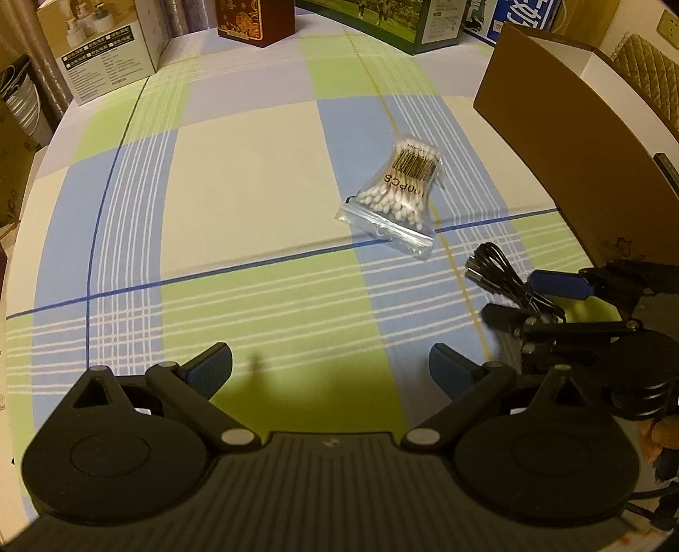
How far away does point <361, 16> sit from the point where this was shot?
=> 0.356 m
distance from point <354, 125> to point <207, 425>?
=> 0.283 m
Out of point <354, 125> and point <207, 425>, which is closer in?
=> point <207, 425>
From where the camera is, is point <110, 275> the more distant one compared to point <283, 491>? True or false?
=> true
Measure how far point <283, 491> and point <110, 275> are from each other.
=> 0.237 m
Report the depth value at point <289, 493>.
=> 0.045 m
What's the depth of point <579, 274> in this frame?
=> 0.170 m
